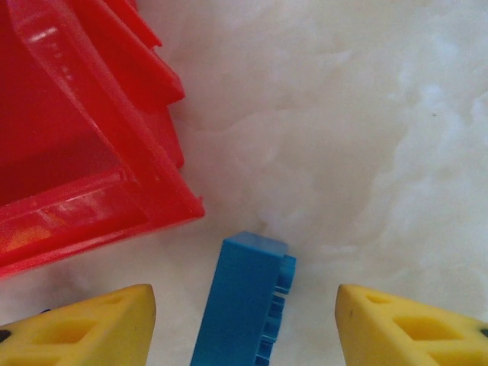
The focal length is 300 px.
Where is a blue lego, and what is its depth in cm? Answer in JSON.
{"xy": [242, 306], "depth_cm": 9.0}
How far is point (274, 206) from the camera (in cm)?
12.3
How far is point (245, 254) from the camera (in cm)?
9.1
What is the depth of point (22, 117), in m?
0.144
